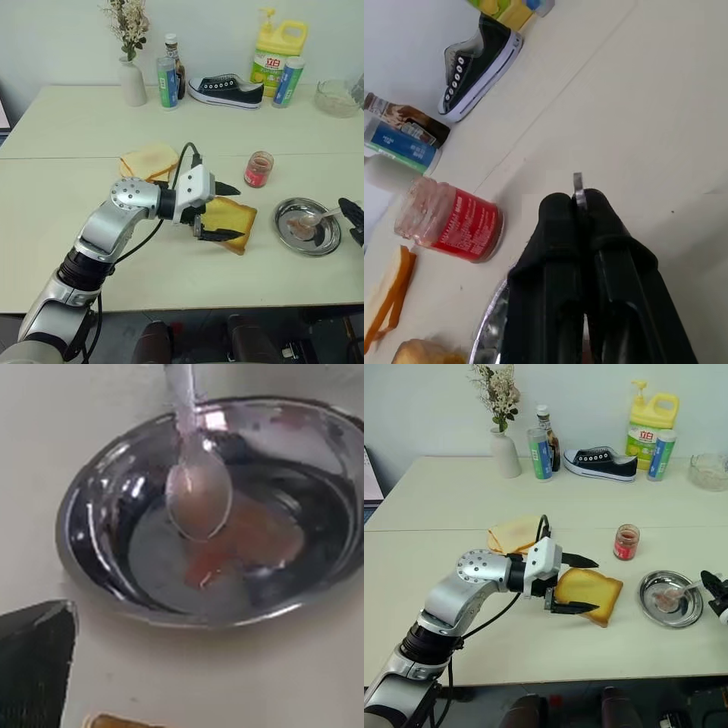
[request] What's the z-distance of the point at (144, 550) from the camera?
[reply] 29.4cm
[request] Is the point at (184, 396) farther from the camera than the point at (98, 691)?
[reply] yes
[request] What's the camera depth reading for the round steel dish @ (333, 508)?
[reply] 28.6cm
